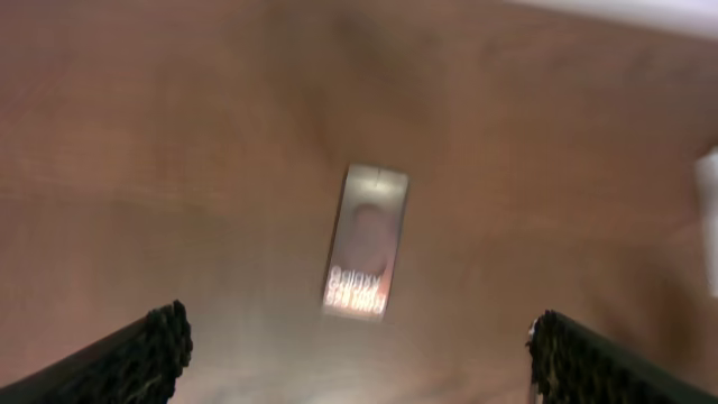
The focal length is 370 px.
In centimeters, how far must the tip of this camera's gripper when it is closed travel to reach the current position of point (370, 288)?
34.2

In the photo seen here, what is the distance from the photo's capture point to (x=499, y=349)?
1.485ft

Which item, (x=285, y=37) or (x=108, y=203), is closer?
(x=108, y=203)

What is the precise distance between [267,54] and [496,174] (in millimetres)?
333

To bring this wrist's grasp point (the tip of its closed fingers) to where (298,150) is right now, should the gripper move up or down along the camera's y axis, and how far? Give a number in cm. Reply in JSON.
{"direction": "up", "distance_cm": 9.7}

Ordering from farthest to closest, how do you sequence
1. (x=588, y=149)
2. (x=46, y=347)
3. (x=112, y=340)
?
1. (x=588, y=149)
2. (x=46, y=347)
3. (x=112, y=340)

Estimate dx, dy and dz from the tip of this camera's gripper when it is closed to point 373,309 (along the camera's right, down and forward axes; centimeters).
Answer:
(1.4, 9.1, 33.1)

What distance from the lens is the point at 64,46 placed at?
0.42 meters

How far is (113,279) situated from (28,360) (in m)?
0.11

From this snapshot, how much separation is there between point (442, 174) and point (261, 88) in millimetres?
252

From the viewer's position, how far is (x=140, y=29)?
433 mm

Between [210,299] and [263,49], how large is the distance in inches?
12.07

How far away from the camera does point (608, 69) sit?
538mm

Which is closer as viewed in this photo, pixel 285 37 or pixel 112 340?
pixel 112 340

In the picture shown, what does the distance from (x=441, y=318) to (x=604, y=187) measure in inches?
11.78

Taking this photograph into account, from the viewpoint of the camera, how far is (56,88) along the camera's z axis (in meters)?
0.41

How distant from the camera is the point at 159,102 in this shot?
426 millimetres

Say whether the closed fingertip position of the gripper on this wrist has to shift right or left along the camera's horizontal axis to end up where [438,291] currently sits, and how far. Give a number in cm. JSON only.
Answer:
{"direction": "right", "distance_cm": 9.6}

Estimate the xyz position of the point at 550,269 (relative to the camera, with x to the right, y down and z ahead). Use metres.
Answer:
(0.249, 0.089, 0.478)

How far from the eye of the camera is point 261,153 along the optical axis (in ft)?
1.44

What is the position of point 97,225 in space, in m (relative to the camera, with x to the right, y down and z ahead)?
(-0.292, 0.025, 0.398)

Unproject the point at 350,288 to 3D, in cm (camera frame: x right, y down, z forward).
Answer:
(-1.3, 10.0, 42.4)

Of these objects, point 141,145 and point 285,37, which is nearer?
point 141,145

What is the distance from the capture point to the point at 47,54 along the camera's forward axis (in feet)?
1.36

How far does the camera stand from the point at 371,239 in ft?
1.45

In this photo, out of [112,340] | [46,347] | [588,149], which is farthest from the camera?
[588,149]

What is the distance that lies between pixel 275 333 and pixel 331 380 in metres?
0.08
